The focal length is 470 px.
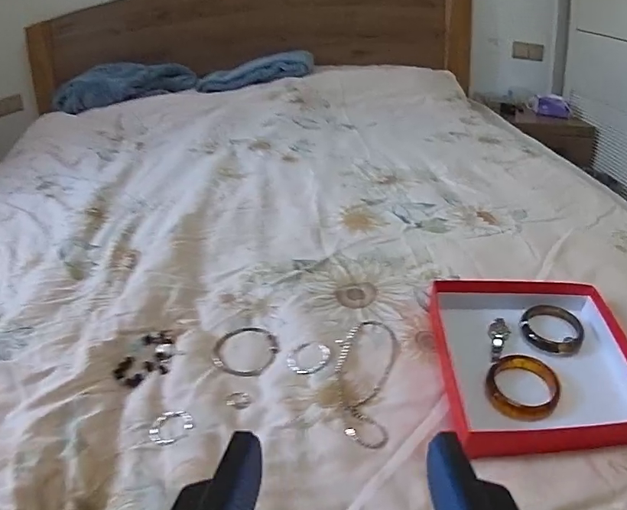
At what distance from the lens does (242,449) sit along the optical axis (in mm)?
105

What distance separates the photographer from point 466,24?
1768mm

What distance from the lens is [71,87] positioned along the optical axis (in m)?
1.41

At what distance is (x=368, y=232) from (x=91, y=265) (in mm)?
422

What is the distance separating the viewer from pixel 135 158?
110.0 cm

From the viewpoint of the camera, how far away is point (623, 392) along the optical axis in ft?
1.28

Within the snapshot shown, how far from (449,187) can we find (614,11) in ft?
4.73

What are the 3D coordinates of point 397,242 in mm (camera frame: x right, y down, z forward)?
(116, -18, 648)

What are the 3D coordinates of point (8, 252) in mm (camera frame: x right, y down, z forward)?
(-574, -24, 752)

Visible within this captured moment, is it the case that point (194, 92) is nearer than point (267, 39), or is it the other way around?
point (194, 92)

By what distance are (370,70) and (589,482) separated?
1.49m

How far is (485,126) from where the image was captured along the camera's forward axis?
124.1 cm

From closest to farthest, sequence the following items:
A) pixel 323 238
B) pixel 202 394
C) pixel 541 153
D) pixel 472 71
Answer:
1. pixel 202 394
2. pixel 323 238
3. pixel 541 153
4. pixel 472 71

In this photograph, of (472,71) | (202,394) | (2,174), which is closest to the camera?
(202,394)

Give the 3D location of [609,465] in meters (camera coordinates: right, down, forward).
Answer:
(0.258, 0.176, 0.319)

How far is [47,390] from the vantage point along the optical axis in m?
0.42

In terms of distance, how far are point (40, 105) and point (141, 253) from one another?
5.118ft

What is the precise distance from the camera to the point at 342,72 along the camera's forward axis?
4.988 ft

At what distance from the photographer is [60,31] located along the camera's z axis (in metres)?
1.61

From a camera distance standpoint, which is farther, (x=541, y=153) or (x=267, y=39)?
(x=267, y=39)

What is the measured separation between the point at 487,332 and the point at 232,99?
1.19 meters

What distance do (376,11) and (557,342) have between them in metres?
1.70

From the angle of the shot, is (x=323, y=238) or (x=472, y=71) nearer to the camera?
(x=323, y=238)
